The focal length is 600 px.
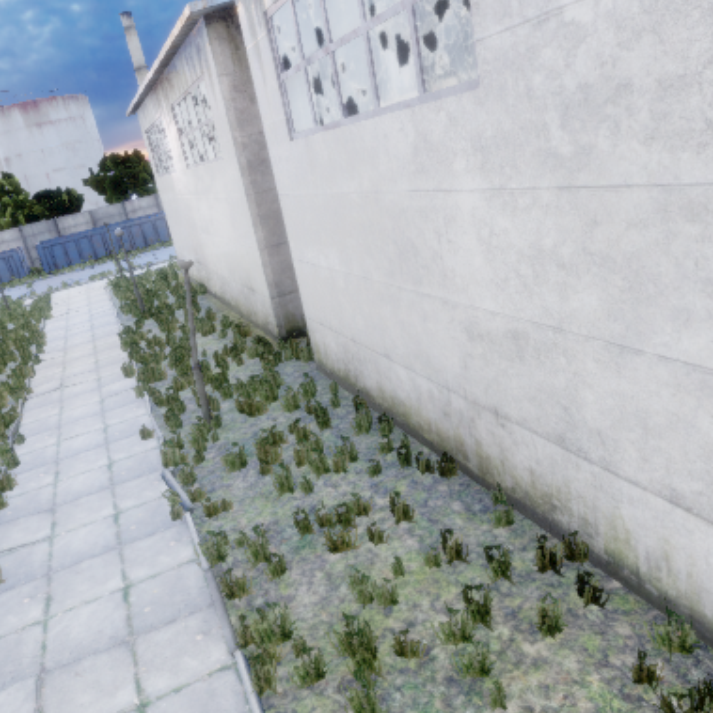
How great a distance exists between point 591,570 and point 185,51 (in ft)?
50.8

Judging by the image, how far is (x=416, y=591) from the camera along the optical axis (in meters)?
6.69

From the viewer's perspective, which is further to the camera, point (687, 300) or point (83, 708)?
point (83, 708)

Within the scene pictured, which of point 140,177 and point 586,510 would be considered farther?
point 140,177

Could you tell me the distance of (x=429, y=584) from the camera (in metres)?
6.77

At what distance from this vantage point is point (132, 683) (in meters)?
6.00

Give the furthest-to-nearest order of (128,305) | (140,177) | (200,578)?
(140,177)
(128,305)
(200,578)

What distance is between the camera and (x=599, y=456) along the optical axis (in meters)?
6.08

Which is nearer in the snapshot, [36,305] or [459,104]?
[459,104]

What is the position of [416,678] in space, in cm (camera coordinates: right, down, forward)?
(53, 297, 564)

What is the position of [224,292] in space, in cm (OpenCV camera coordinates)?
(-476, -228, 2101)

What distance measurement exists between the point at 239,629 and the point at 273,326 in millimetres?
10663

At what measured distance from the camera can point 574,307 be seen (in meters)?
5.74

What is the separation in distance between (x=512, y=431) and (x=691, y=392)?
2.56 metres

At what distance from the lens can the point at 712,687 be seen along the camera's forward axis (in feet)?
15.8

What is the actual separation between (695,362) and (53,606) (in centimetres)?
757

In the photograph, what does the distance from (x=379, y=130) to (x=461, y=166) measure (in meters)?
1.80

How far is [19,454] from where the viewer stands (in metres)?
12.1

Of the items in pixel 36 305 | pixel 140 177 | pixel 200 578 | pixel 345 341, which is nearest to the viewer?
pixel 200 578

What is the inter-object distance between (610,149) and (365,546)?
5.11m

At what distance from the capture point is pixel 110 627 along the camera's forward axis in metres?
6.83

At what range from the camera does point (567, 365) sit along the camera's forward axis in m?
6.08

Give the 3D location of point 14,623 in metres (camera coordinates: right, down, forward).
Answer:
(-4.32, 3.36, 7.13)
